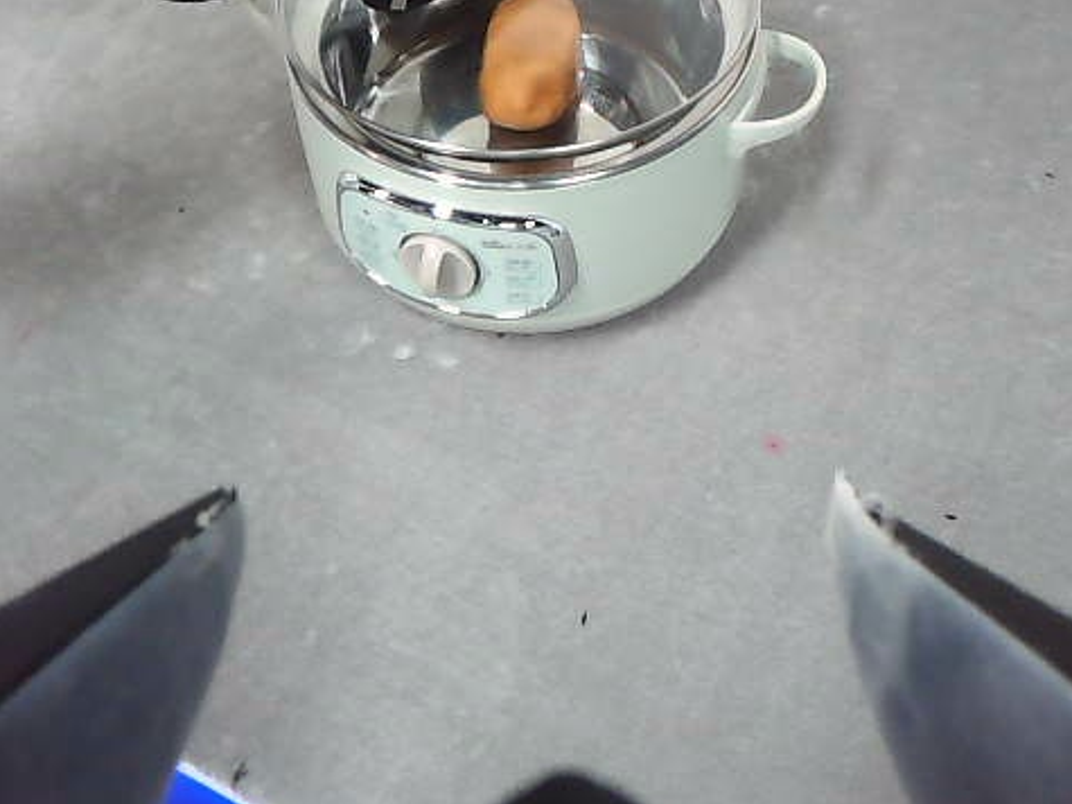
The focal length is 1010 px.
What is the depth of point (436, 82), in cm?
61.7
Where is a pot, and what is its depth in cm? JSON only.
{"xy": [554, 229], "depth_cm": 45.9}
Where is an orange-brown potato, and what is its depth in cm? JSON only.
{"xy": [533, 32], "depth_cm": 52.2}
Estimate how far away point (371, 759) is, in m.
0.440
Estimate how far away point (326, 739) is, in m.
0.445
